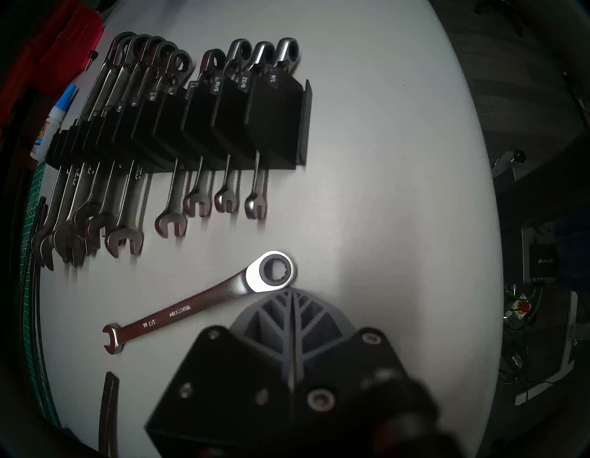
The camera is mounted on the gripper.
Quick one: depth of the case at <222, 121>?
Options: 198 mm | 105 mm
105 mm
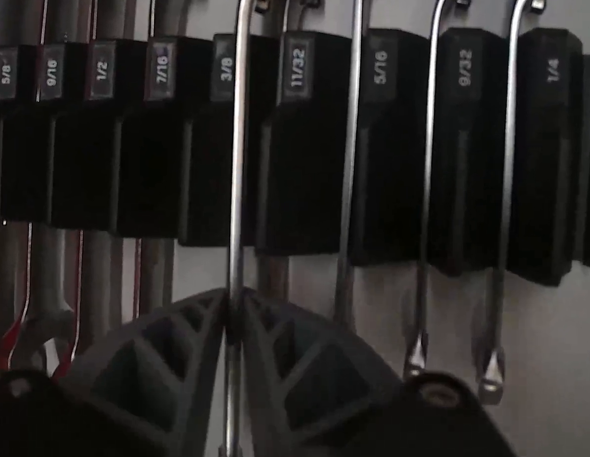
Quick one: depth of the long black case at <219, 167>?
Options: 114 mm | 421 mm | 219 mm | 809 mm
114 mm
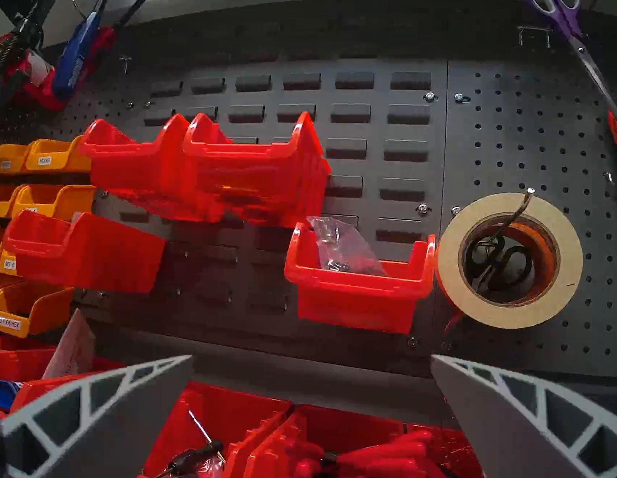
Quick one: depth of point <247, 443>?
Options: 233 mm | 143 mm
233 mm
